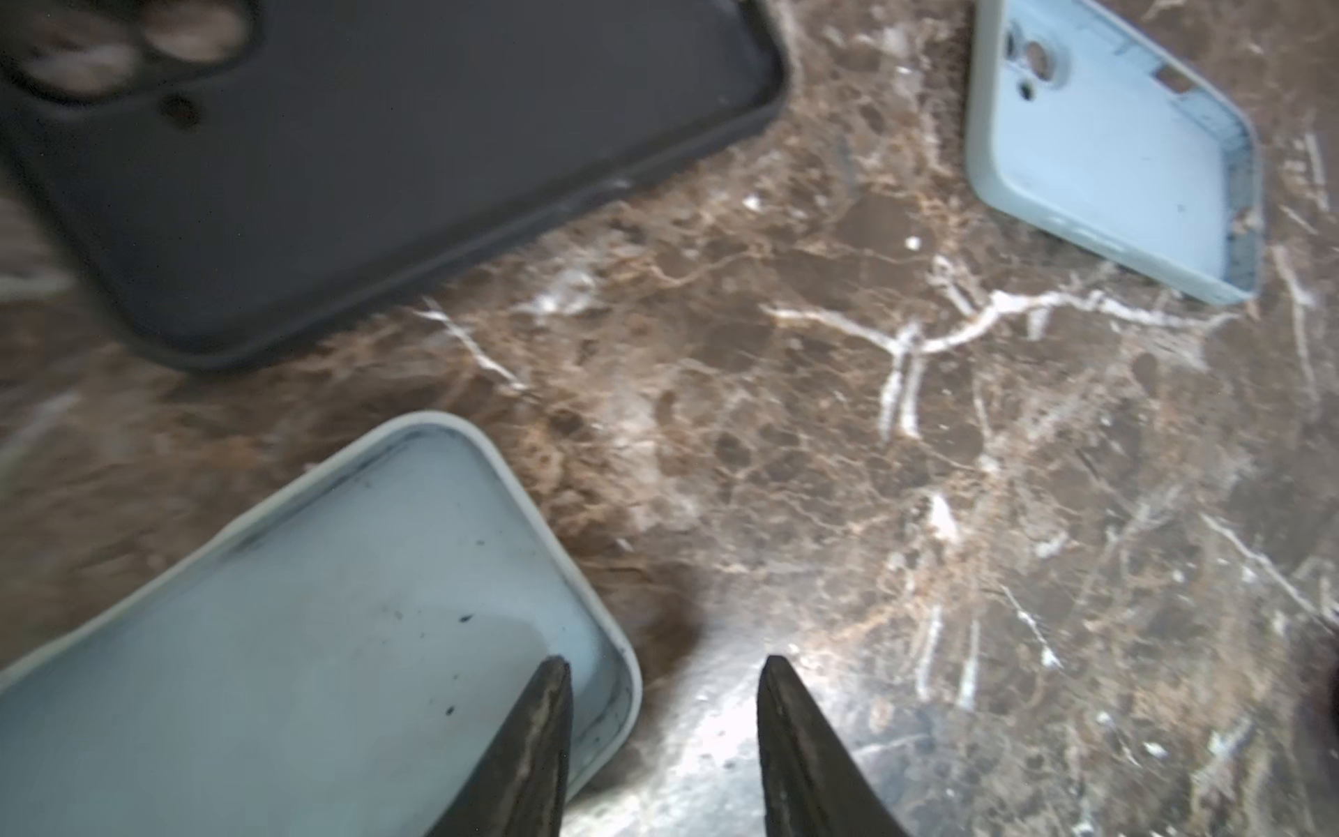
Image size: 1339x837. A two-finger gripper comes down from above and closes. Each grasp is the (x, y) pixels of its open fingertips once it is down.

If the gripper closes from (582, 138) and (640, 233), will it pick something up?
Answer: Yes

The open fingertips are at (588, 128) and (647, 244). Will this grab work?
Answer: Yes

